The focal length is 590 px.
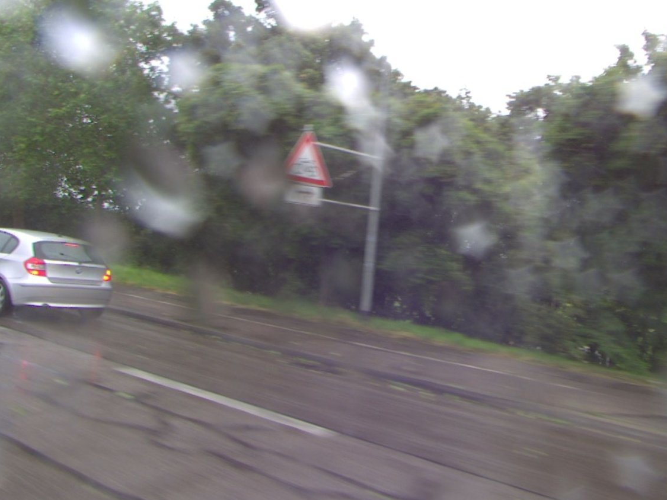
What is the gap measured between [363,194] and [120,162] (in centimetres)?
1307

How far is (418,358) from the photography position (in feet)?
32.6

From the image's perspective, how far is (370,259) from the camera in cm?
1307

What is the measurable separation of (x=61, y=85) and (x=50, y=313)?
1571 centimetres

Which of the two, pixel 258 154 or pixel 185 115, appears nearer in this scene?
pixel 185 115

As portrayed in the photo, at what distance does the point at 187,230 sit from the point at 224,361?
18014 millimetres

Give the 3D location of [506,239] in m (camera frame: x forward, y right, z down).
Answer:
(18.21, 5.54, -0.35)

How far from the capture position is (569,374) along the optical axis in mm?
9645

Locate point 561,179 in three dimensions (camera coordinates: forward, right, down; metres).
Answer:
(10.92, 4.41, -1.32)

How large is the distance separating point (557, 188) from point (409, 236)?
416 cm

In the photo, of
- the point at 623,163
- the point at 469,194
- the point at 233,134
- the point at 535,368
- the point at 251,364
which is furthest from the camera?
the point at 233,134

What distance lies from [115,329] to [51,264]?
140 centimetres

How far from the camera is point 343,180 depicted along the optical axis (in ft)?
50.5

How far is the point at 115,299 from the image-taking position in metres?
10.4

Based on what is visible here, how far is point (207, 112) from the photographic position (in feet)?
45.5

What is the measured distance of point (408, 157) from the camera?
524 inches

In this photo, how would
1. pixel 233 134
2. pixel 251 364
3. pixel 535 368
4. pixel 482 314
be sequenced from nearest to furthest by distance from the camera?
1. pixel 251 364
2. pixel 535 368
3. pixel 233 134
4. pixel 482 314

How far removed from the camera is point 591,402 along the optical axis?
7.57m

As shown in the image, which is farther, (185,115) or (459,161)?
(185,115)

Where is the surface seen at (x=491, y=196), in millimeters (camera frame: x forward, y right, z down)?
(13940, 3832, -1267)

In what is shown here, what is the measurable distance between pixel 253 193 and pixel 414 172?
4323 millimetres

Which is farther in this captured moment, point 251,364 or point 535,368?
point 535,368

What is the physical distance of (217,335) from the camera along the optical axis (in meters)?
10.8
